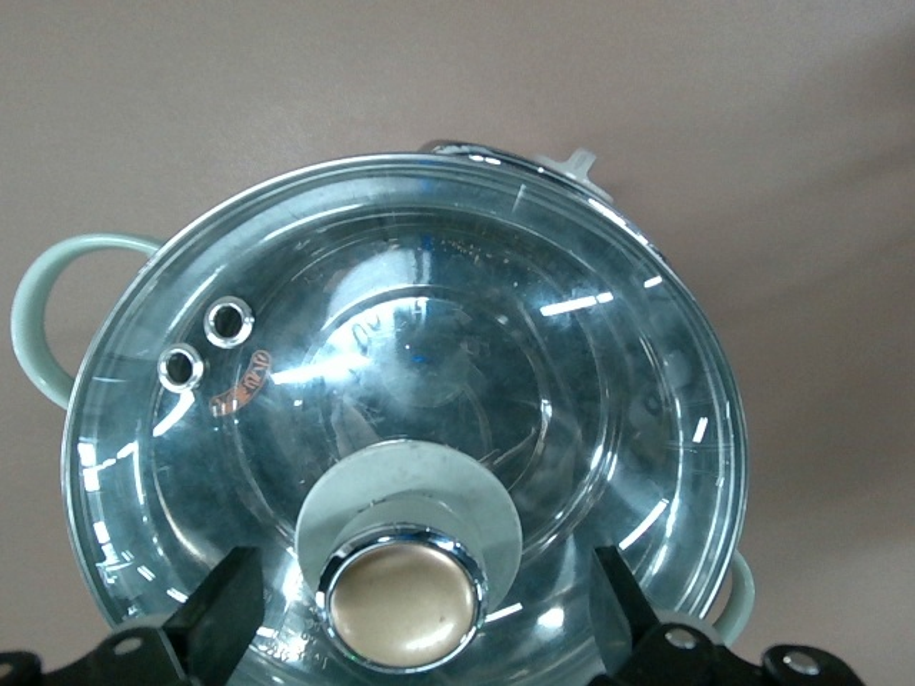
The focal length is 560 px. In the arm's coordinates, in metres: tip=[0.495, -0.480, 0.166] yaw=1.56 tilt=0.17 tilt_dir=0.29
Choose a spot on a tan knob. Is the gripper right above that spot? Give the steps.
Tan knob: pixel (401, 608)
Spot straight below the gripper: (427, 558)
Error right in the picture ≈ -0.006 m
Error up in the picture ≈ 0.001 m
Picture right, in the arm's axes = (cos(yaw), sin(yaw)) = (cos(1.56), sin(1.56)) = (0.011, 1.000)
Picture up, in the arm's axes = (-sin(yaw), cos(yaw)) = (-1.000, 0.011)
Move = error right × picture right + error up × picture up = -0.006 × (0.011, 1.000) + 0.001 × (-1.000, 0.011) = (-0.001, -0.006) m
Target = tip + move = (0.495, -0.480) + (-0.001, -0.006) = (0.494, -0.486) m
Distance to move = √((-0.001)² + (-0.006)²) = 0.006 m
Lined up (within 0.02 m)? 0.006 < 0.02, so yes
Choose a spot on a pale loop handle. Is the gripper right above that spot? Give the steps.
Pale loop handle: pixel (29, 317)
Spot straight below the gripper: (427, 558)
Error right in the picture ≈ -0.131 m
Error up in the picture ≈ 0.069 m
Picture right, in the arm's axes = (cos(yaw), sin(yaw)) = (cos(1.56), sin(1.56)) = (0.011, 1.000)
Picture up, in the arm's axes = (-sin(yaw), cos(yaw)) = (-1.000, 0.011)
Move = error right × picture right + error up × picture up = -0.131 × (0.011, 1.000) + 0.069 × (-1.000, 0.011) = (-0.070, -0.130) m
Target = tip + move = (0.495, -0.480) + (-0.070, -0.130) = (0.425, -0.610) m
Distance to move = √((-0.070)² + (-0.130)²) = 0.148 m
Lined up (within 0.02 m)? 0.148 ≥ 0.02, so no
